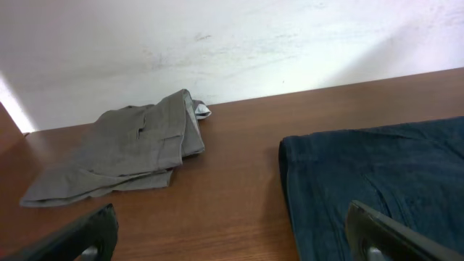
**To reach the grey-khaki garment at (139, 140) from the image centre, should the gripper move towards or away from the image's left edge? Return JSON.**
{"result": "towards"}

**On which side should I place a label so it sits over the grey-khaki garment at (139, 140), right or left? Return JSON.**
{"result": "left"}

